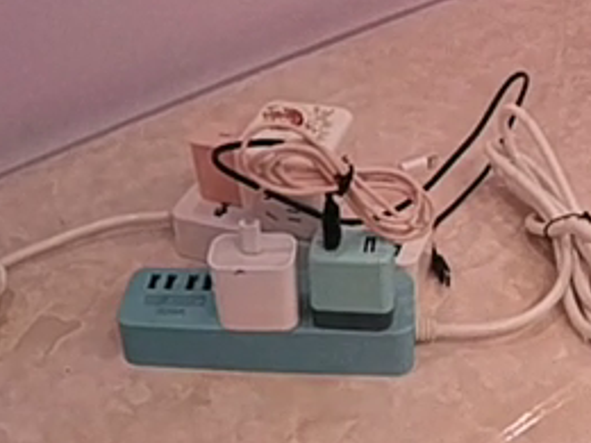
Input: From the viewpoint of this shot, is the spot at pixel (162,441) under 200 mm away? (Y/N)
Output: N
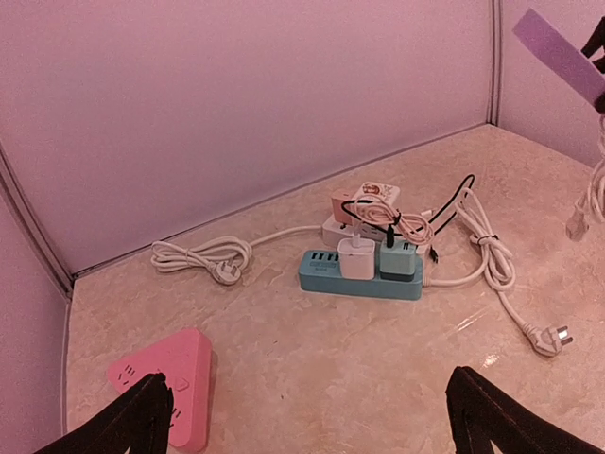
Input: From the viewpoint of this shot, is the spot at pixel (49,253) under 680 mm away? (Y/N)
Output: Y
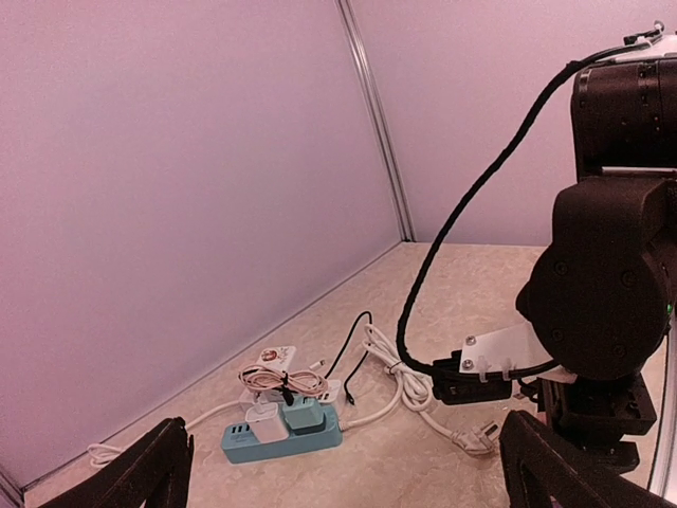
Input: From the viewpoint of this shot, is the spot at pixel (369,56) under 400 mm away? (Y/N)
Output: N
